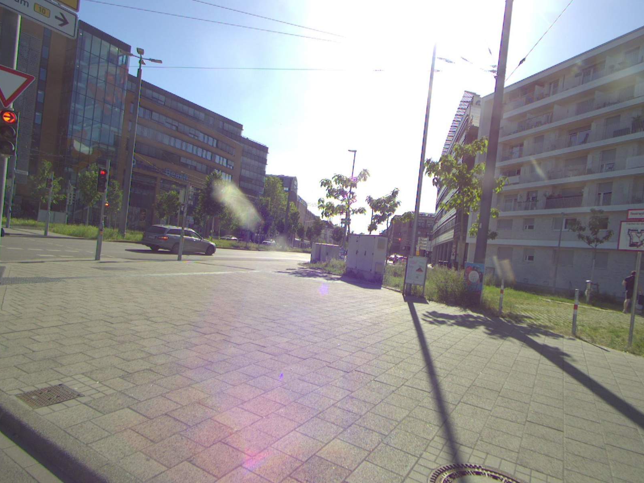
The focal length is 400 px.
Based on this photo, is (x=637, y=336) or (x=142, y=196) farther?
(x=142, y=196)

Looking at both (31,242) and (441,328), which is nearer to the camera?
(441,328)

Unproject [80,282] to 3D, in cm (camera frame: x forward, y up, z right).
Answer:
(877, -87, -531)

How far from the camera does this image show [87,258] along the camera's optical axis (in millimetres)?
15330

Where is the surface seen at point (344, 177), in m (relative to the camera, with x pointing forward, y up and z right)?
(23.23, 3.57, 1.31)

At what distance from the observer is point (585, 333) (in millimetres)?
8710

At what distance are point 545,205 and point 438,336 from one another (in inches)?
1495

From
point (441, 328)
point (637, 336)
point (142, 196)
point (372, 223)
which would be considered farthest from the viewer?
point (142, 196)

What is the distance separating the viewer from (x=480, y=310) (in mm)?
10884

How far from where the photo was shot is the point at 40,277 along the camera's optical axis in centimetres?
891

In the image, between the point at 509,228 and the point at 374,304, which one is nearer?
the point at 374,304

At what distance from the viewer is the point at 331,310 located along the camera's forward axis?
839 cm

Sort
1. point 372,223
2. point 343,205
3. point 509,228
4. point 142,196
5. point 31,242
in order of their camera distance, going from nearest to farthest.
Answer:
point 31,242, point 343,205, point 372,223, point 509,228, point 142,196

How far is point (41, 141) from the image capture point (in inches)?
2380

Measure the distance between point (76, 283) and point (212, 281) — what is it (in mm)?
3591

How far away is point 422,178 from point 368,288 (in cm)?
400

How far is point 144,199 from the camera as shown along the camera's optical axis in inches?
2973

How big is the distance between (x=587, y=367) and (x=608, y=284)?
1343 inches

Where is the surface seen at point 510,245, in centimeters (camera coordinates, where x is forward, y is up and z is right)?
(4331, -41, 2067)

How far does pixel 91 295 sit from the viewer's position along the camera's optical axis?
731 centimetres

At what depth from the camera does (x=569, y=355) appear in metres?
6.35

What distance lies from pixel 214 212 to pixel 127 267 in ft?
76.7

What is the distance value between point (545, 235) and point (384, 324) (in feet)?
124
